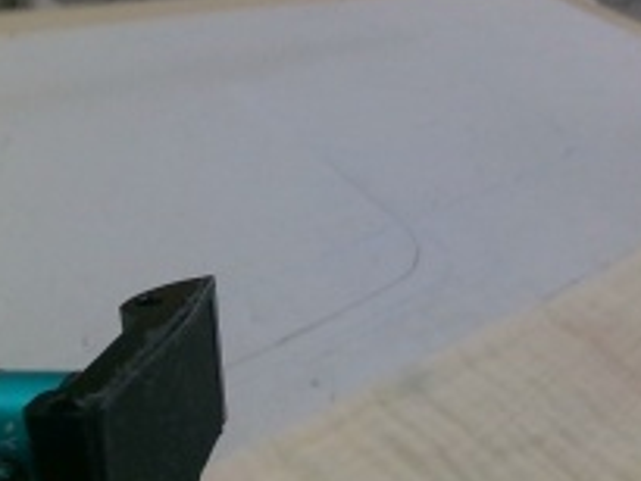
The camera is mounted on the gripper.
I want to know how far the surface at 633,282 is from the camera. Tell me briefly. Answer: 9.8 inches.
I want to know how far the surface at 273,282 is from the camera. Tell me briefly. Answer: 8.9 inches.
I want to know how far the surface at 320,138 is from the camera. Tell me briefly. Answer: 12.0 inches.
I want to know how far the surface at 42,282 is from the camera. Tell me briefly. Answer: 8.4 inches.
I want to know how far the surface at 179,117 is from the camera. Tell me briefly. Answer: 12.0 inches.
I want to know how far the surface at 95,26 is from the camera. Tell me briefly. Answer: 14.4 inches.
